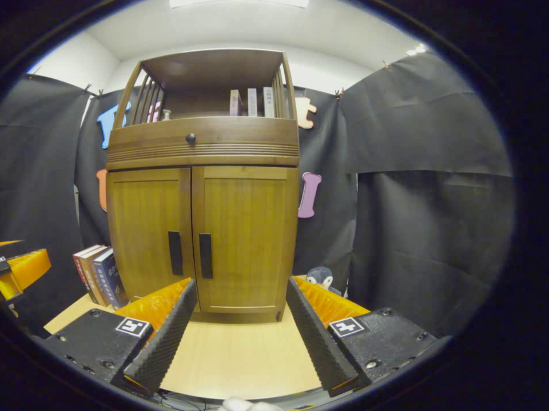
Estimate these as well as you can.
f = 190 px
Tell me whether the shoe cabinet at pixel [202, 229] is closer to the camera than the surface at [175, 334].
No.
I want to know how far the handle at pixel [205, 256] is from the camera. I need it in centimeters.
~43.6 cm.
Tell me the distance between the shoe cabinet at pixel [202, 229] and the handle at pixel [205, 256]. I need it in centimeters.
~8.2 cm.
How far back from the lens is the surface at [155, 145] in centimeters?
~39.1 cm.
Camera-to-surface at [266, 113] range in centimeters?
~68.6 cm.
